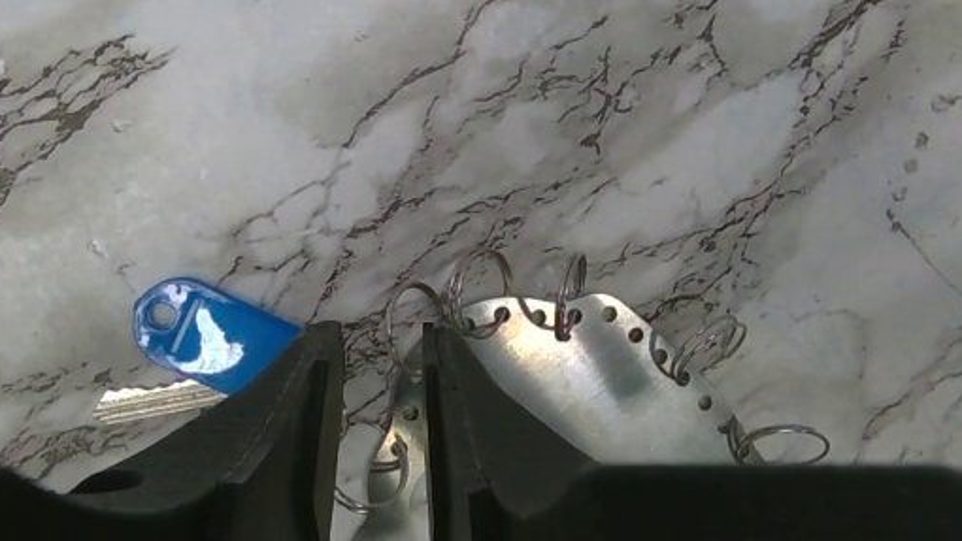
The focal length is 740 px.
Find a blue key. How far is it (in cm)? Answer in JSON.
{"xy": [193, 328], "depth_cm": 17.7}
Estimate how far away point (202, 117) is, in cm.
17.4
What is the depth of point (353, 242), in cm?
18.3
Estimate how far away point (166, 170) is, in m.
0.174
